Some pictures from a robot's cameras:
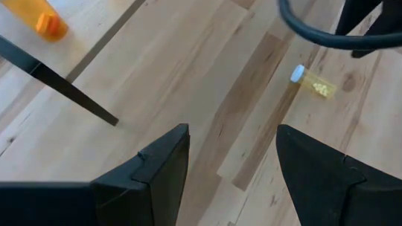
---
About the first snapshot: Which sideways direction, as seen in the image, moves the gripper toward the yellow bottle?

Right

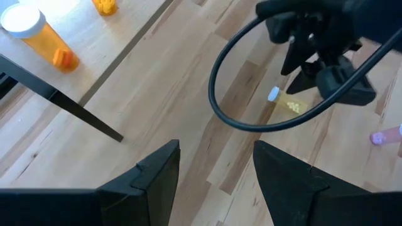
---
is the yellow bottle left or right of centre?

Left

